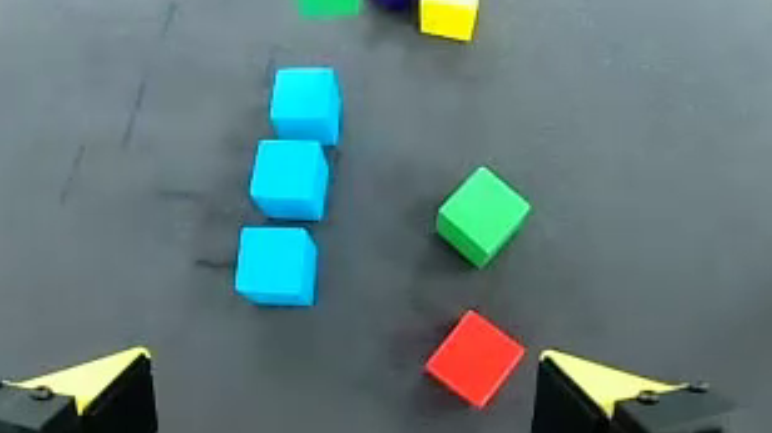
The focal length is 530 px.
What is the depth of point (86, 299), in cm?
26.2
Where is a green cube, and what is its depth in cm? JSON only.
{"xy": [482, 216], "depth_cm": 22.6}
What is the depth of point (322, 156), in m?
0.254
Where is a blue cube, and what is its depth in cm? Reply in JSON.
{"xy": [276, 269], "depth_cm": 22.7}
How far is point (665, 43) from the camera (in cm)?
28.6
